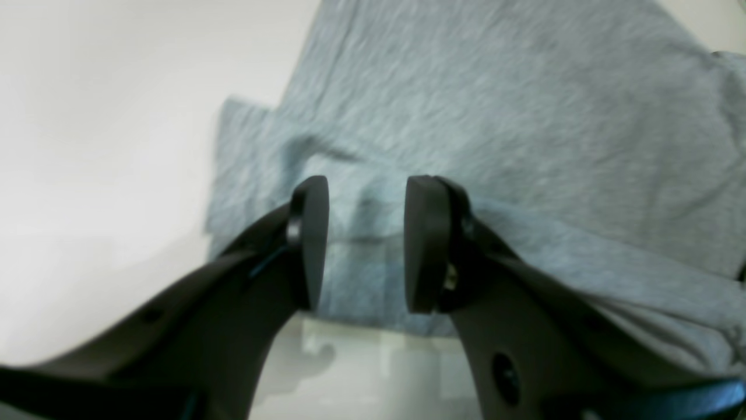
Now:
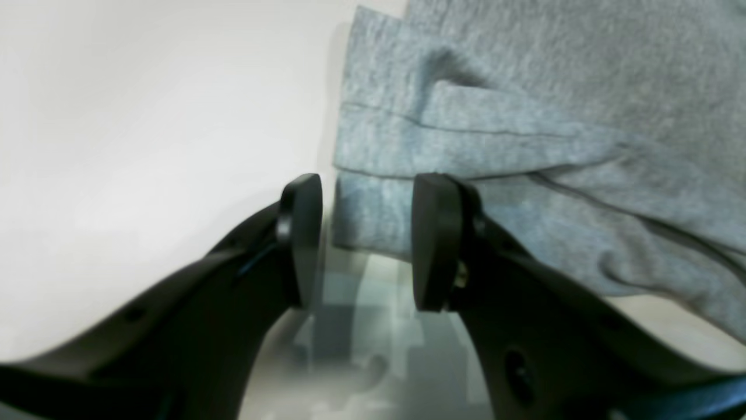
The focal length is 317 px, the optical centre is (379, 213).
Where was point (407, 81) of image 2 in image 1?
[271, 163]
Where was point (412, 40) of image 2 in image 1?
[275, 128]
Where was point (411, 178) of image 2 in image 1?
hidden
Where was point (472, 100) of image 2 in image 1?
[342, 173]
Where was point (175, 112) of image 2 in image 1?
[48, 196]
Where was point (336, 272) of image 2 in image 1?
hidden
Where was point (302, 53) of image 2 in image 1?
[174, 139]
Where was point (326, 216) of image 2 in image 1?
hidden
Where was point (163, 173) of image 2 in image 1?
[35, 250]
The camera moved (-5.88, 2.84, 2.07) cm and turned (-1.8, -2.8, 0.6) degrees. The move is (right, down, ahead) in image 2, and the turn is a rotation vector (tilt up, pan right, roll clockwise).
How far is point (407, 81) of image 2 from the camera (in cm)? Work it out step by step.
Match in image 1: (271, 163)
Lens distortion: small
Without the rotation = (271, 163) rotated by (1.8, 2.8, -0.6) degrees = (287, 155)
Parallax in x = 287 - 407 = -120 px
Pixels from centre = 287 - 379 = -92 px
Depth = (focal length * move right - pixels from centre * move ahead) / parallax = (317 * (-5.88) - (-92) * 2.07) / (-120) = (-1863.96 - (-190.44)) / (-120) = -1673.52 / (-120) = 13.9 cm
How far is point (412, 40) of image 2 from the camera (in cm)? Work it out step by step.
Match in image 1: (275, 128)
Lens distortion: small
Without the rotation = (275, 128) rotated by (1.8, 2.8, -0.6) degrees = (290, 120)
Parallax in x = 290 - 412 = -122 px
Pixels from centre = 290 - 379 = -89 px
Depth = (focal length * move right - pixels from centre * move ahead) / parallax = (317 * (-5.88) - (-89) * 2.07) / (-122) = (-1863.96 - (-184.23)) / (-122) = -1679.73 / (-122) = 13.8 cm
